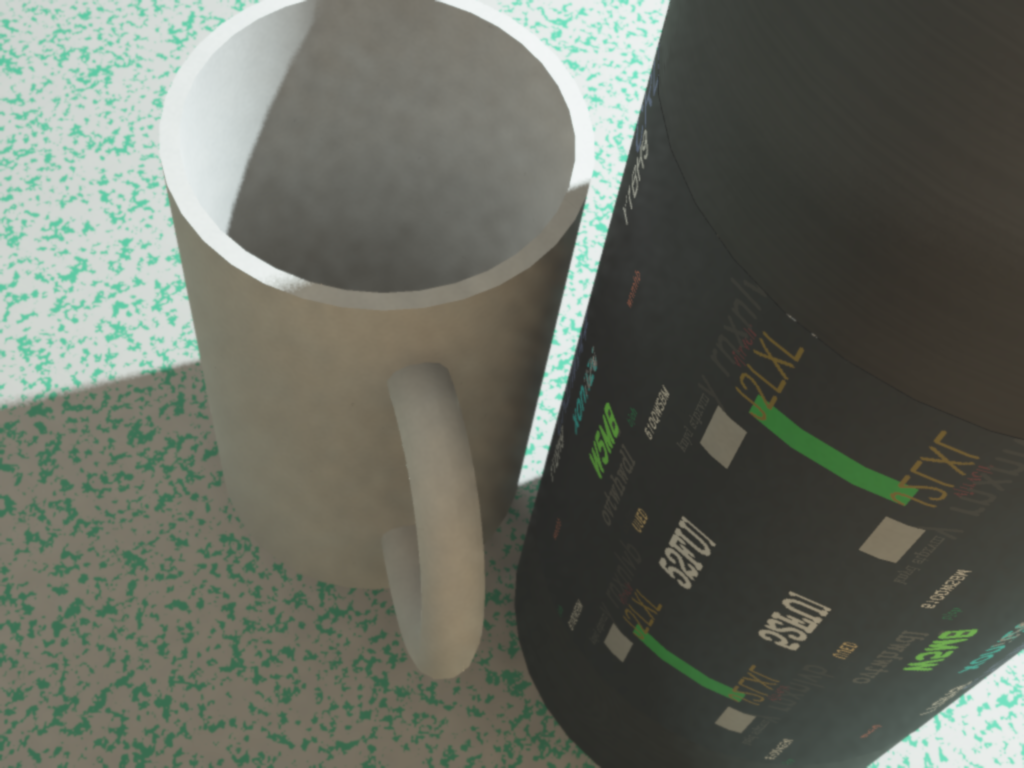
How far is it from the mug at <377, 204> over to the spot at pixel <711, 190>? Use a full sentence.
The distance separating the mug at <377, 204> and the spot at pixel <711, 190> is roughly 0.142 meters.
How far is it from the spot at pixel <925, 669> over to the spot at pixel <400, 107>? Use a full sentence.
The distance separating the spot at pixel <925, 669> and the spot at pixel <400, 107> is roughly 0.134 meters.
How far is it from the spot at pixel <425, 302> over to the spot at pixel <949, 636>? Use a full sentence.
The distance separating the spot at pixel <425, 302> and the spot at pixel <949, 636> is roughly 0.084 meters.
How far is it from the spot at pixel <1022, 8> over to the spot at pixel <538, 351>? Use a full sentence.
The distance separating the spot at pixel <1022, 8> and the spot at pixel <538, 351> is roughly 0.137 meters.
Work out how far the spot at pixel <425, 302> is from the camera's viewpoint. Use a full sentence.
Relative to the camera, the spot at pixel <425, 302> sits at a depth of 0.184 meters.
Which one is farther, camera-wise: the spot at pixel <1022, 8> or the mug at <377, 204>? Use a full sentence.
In this photo, of the spot at pixel <1022, 8> and the mug at <377, 204>, the more distant one is the mug at <377, 204>.
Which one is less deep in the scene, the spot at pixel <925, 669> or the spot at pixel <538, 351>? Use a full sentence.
Out of the spot at pixel <925, 669> and the spot at pixel <538, 351>, closest to the camera is the spot at pixel <925, 669>.
